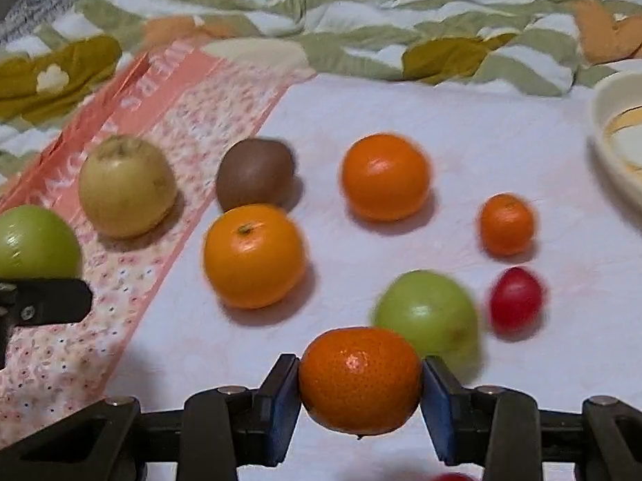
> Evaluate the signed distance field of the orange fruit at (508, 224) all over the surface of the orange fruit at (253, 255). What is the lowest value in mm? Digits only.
100
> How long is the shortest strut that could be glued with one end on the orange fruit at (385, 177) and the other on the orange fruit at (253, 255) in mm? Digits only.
45
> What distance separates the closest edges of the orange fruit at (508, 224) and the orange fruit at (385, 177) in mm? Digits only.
34
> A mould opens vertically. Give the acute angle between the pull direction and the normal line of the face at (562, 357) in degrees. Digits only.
0
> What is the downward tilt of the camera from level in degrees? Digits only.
46
